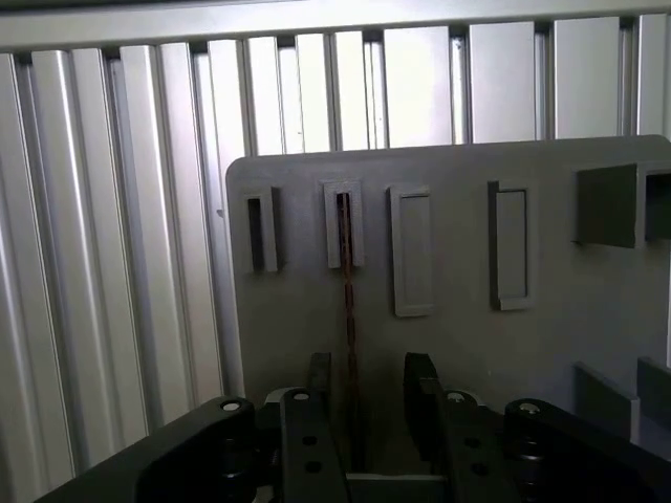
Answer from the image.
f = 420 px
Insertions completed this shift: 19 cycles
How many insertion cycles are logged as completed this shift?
The log shows 19 cycles completed this shift.
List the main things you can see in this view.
A black two-jaw gripper, a grey fixture with raised slots, a thin dark reddish-brown strip and a ribbed metal surface.
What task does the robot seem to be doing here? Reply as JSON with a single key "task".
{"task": "inserting or removing a thin strip at a slot in a grey fixture"}
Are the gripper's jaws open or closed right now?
Open, with a gap between them
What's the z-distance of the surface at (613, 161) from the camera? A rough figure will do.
About 7 inches
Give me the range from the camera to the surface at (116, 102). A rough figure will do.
About 8 inches
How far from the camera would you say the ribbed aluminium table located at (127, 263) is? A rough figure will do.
About 8 inches
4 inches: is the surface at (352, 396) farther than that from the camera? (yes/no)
Yes
